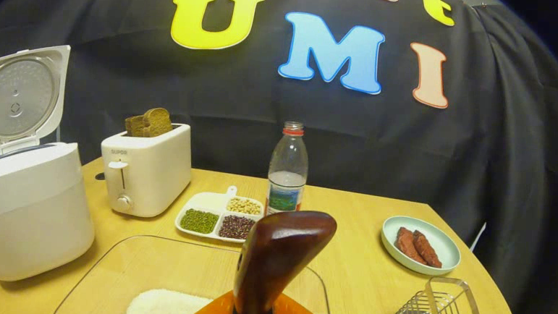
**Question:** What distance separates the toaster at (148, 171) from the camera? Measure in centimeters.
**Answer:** That's 34.4 centimeters.

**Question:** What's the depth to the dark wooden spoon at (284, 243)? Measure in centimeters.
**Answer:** It's 7.0 centimeters away.

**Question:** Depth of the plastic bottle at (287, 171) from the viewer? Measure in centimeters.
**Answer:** 34.4 centimeters, roughly.

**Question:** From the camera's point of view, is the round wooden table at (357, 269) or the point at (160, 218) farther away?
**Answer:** The point at (160, 218) sits farther back.

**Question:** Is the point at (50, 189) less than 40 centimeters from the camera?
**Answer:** yes

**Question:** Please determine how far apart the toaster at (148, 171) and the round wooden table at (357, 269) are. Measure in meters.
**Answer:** They're about 0.392 meters apart.

